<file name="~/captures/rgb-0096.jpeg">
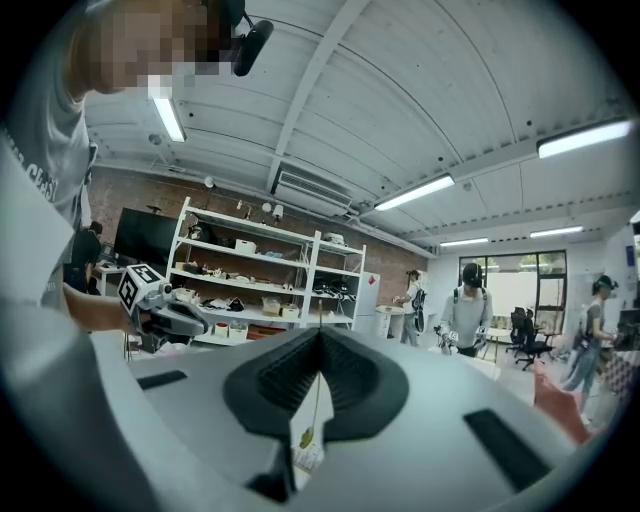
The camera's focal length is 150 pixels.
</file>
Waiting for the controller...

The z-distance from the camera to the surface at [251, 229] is 2.24m.
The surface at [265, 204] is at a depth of 2.10m.
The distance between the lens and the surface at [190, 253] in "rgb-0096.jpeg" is 2.05m.
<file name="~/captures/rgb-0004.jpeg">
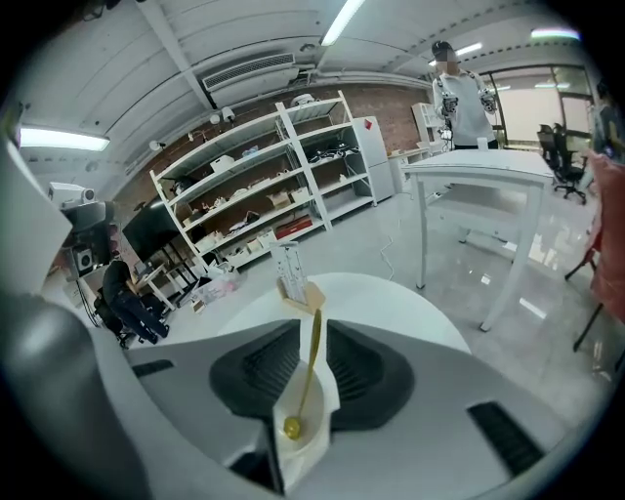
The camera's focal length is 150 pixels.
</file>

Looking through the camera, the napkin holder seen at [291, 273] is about 0.28m away.
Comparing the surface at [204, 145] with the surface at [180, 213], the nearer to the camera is the surface at [204, 145].
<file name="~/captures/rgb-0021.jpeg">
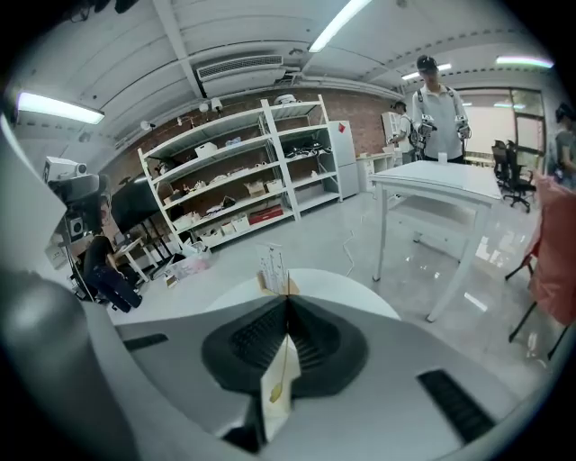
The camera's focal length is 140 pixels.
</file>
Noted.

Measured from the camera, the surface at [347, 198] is 2.62m away.
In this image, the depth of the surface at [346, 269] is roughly 1.12m.
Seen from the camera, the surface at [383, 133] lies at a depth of 3.02m.
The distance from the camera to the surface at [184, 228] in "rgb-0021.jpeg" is 1.79m.
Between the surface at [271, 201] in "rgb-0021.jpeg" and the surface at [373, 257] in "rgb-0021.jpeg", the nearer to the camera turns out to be the surface at [373, 257] in "rgb-0021.jpeg".
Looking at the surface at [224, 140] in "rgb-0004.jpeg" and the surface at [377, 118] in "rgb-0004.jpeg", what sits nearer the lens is the surface at [224, 140] in "rgb-0004.jpeg".
